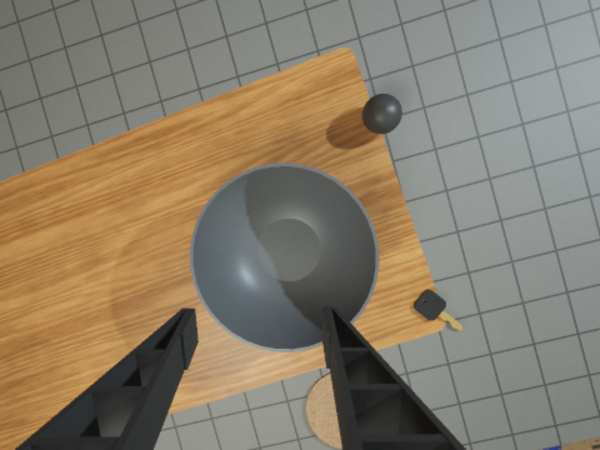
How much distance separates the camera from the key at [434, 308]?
40.7 centimeters.
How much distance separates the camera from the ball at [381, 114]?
36.5 centimeters.
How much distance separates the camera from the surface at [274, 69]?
40.7 centimeters.
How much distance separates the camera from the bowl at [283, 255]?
41.2 centimeters.
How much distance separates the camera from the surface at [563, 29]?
39.2 centimeters.
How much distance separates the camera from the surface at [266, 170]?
34.7 centimeters.
